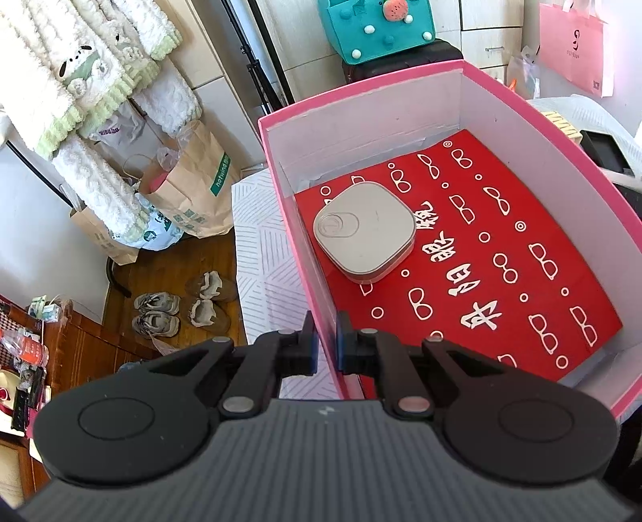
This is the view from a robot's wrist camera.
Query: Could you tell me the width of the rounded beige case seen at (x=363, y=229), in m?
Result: Approximately 0.077 metres
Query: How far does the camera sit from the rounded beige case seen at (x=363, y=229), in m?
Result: Approximately 0.238 metres
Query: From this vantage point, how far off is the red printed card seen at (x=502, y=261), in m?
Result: Approximately 0.208 metres
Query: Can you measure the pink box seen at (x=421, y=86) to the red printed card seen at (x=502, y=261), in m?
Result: Approximately 0.173 metres
